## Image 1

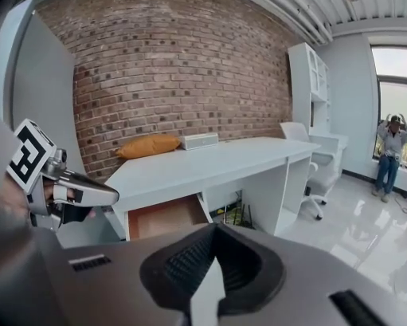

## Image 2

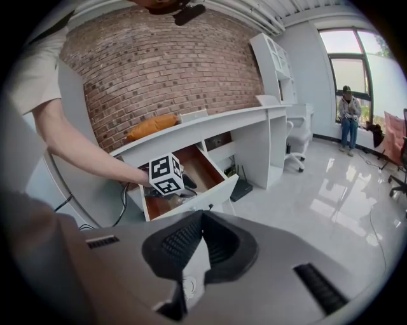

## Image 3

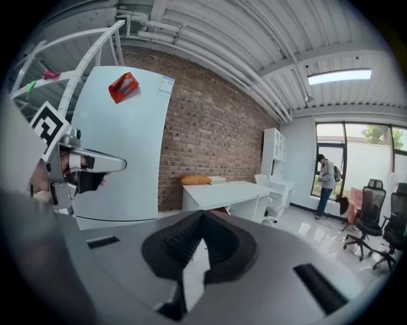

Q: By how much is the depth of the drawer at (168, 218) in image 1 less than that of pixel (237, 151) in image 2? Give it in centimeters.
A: 49.2
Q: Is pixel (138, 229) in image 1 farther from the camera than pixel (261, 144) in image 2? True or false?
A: false
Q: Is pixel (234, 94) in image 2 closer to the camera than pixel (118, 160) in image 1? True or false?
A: false
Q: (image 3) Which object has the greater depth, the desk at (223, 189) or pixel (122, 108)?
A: desk at (223, 189)
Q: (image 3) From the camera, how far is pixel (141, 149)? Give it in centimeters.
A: 42.0
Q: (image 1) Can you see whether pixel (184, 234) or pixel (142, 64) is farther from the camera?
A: pixel (142, 64)
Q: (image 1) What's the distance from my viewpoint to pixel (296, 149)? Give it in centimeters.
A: 55.2
